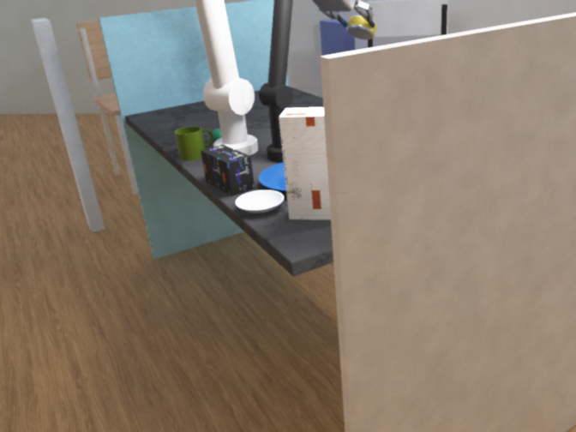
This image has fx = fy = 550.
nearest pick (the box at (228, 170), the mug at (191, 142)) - The box
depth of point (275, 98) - 1.39 m
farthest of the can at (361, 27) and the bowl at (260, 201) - The can
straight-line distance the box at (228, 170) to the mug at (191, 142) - 0.31 m
